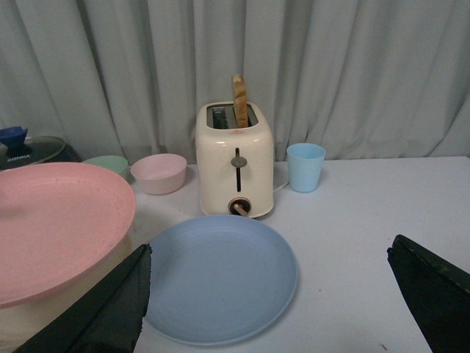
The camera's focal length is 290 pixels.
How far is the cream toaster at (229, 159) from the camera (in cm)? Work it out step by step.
Physical size ~ 12.6 cm
Endpoints: (197, 159), (273, 159)
Size in the image = 273 - 197 = 76 px
Depth = focal length * physical size / size in the image = 290 * 12.6 / 76 = 48.1 cm
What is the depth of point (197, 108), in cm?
62.8
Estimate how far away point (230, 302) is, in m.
0.382
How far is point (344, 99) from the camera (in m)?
0.633
